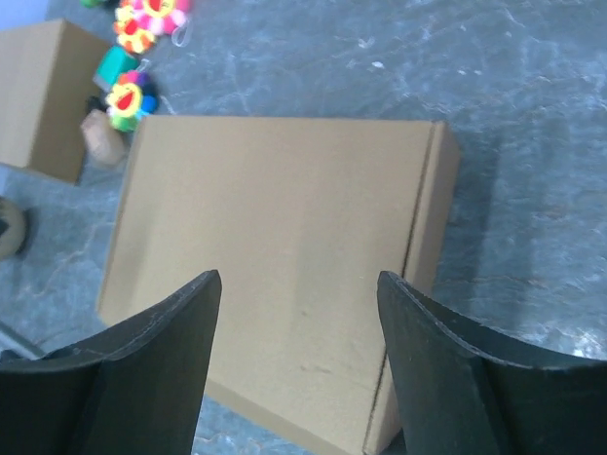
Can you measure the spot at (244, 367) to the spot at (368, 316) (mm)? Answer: Looks like 91 millimetres.
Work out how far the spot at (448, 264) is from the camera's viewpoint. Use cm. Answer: Roughly 24.6 centimetres from the viewpoint.
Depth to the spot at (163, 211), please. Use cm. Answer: It's roughly 30.2 centimetres from the lens.
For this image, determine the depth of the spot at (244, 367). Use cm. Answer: 24.1 centimetres.
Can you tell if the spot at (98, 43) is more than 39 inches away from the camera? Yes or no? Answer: No.
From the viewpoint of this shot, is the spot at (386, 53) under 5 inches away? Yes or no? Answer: No.
